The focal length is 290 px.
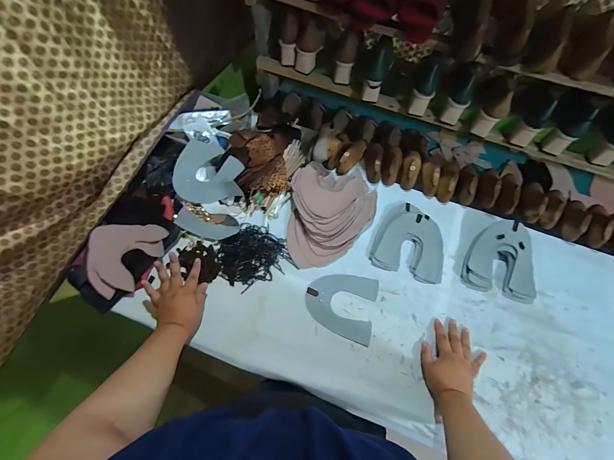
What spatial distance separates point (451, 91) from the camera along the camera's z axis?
30.45 inches

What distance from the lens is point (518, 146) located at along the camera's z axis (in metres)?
0.756

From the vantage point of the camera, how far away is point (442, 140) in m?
1.064

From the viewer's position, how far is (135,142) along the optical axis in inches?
30.33

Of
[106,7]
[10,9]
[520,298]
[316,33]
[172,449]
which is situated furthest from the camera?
[316,33]

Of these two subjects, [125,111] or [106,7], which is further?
[125,111]

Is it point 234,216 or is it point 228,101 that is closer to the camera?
point 234,216

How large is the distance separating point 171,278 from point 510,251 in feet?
2.628

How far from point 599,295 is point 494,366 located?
339 mm

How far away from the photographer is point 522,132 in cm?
73.2

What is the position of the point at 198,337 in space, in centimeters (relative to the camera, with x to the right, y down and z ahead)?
(-24.0, 23.8, 63.4)

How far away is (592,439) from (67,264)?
46.68 inches

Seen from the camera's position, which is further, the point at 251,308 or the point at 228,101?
the point at 228,101

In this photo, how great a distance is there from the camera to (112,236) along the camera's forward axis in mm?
689

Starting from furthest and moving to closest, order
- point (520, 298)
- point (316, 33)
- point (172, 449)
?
point (316, 33) → point (520, 298) → point (172, 449)

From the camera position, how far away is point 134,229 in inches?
27.92

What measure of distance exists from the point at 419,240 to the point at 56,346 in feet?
3.864

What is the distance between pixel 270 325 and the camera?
0.657 m

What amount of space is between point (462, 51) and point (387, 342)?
644 millimetres

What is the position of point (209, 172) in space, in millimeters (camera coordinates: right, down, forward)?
(-264, -156, 777)

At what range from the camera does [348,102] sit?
114.0 cm

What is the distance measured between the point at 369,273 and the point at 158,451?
0.555 metres

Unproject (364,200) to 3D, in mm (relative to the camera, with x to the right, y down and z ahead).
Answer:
(152, -78, 755)
